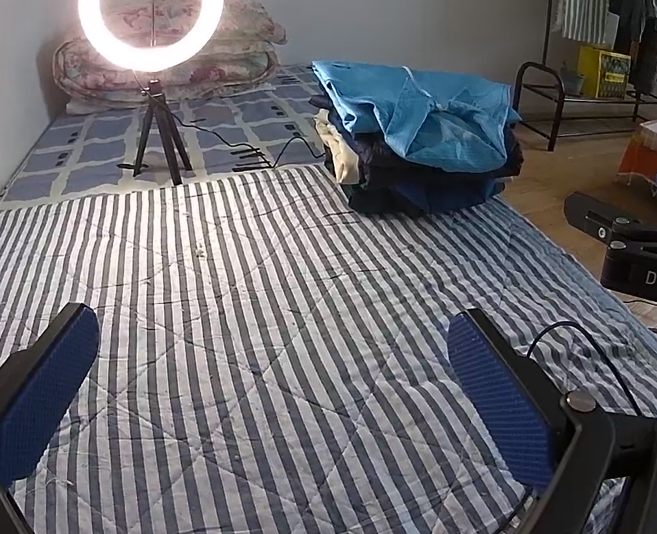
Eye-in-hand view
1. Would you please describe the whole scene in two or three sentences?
Two gripper fingers with blue textured pads reach in over a large bed covered in a striped quilt. Further back are a lit ring light on a tripod, a folded floral quilt and a pile of folded clothes with a bright blue garment on top. To the right, a dark metal rack with hanging clothes and a yellow item stands on a wood-coloured floor.
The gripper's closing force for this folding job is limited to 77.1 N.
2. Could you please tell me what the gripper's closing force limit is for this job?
The closing force is limited to 77.1 N.
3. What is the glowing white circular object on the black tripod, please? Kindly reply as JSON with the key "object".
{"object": "ring light"}
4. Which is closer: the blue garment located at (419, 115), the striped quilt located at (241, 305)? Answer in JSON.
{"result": "striped quilt"}
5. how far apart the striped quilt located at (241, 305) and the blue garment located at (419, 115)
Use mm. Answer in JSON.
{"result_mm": 382}
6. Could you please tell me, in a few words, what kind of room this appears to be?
A bedroom
